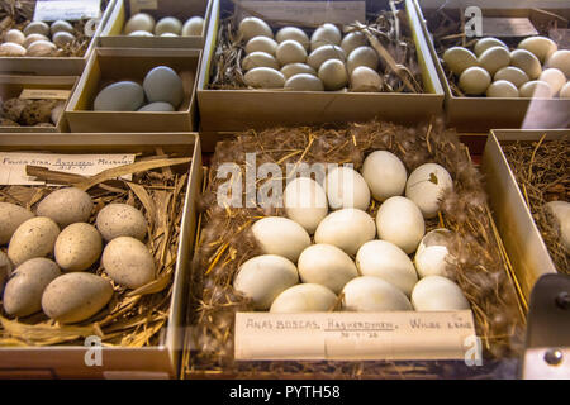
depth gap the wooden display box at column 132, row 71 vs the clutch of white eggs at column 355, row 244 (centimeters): 21.2
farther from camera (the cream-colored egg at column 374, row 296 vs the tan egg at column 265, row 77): tan egg
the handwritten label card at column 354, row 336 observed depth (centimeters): 52.9
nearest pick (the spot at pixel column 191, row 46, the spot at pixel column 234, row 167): spot at pixel column 234, row 167
